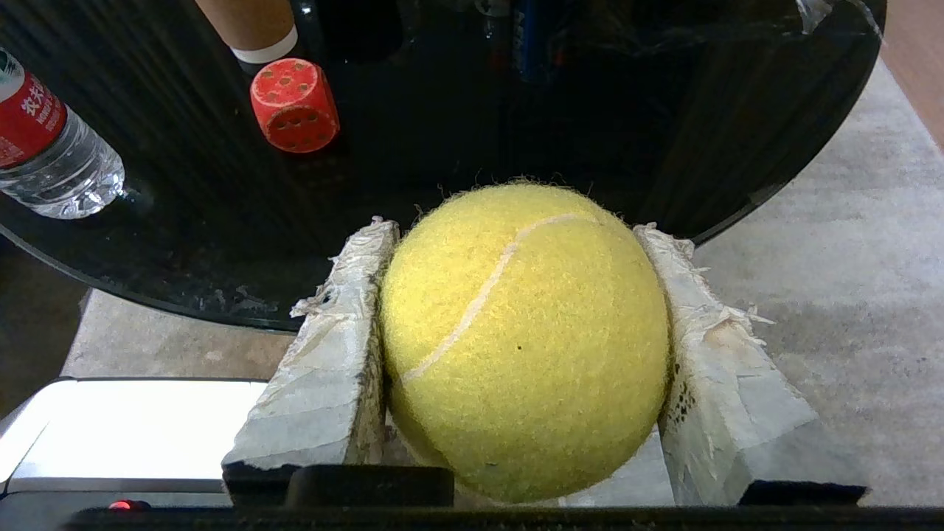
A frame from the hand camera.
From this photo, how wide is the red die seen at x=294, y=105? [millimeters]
55 mm or so.

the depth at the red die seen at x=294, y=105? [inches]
12.5 in from the camera.

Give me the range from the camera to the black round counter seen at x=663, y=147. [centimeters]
Around 35.4 cm.

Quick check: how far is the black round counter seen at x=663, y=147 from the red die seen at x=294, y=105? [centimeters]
It comes to 26.6 cm.

